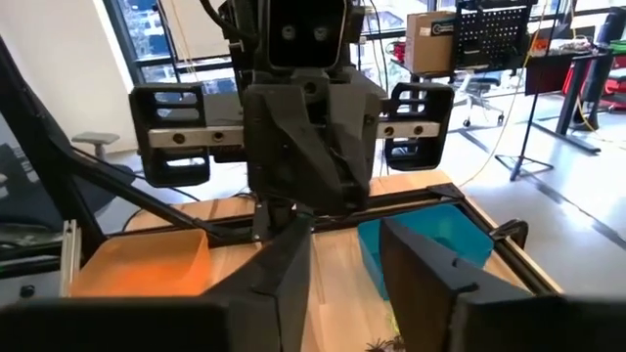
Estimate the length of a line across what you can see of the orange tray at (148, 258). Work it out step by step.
Physical size ≈ 19.6 cm
Opposite edges: (87, 263), (211, 262)
Apparent size = sqrt((211 - 87)^2 + (263 - 262)^2) = 124 px
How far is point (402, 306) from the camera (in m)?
0.084
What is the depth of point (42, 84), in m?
2.789
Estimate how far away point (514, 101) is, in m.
3.229
